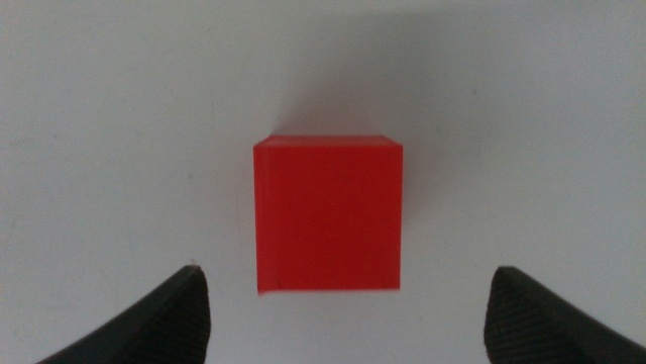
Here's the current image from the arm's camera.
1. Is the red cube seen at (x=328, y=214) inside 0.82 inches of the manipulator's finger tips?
no
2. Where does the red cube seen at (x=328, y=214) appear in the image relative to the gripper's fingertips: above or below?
above
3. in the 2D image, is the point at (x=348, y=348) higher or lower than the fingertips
lower
